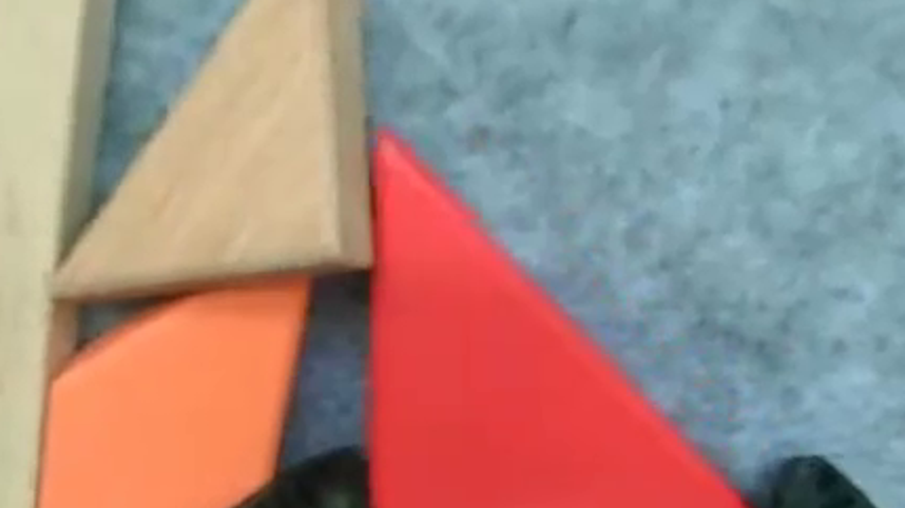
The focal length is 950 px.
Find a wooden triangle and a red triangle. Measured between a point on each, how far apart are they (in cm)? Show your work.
Wooden triangle: pixel (247, 182), depth ≈ 8.8 cm
Red triangle: pixel (522, 498), depth ≈ 10.3 cm
Offset in the image plane ≈ 4.2 cm
Depth offset = 10.3 - 8.8 = 1.5 cm
Distance = √(offset in the image plane² + depth offset²) = √(4.2² + 1.5²) = 4.5 cm
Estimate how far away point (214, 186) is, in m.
0.09
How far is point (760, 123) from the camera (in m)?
0.10
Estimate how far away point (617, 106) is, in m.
0.10
